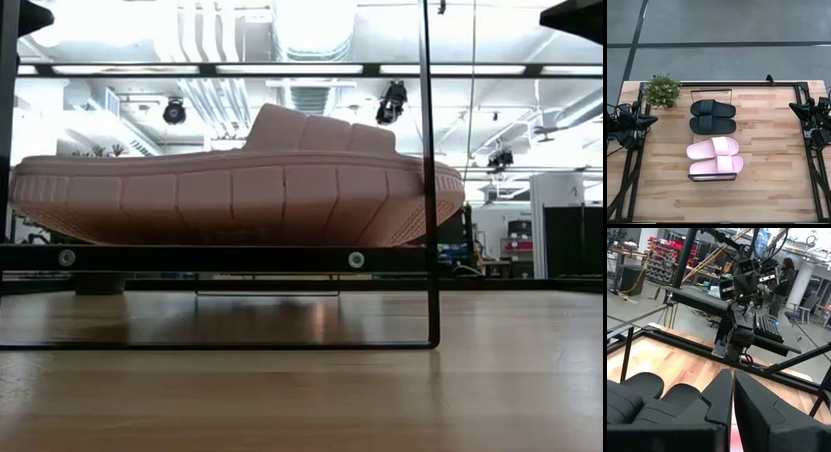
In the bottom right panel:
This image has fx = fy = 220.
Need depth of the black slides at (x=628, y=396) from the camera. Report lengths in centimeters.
Around 36.7 centimeters
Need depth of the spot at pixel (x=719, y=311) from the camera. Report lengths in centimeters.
Around 124.3 centimeters
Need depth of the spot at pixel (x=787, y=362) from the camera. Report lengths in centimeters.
Around 90.0 centimeters
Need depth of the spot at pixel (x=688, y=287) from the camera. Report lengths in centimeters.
Around 150.8 centimeters
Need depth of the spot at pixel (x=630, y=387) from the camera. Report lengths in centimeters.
Around 45.0 centimeters
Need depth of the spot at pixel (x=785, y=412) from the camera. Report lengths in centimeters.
Around 6.5 centimeters
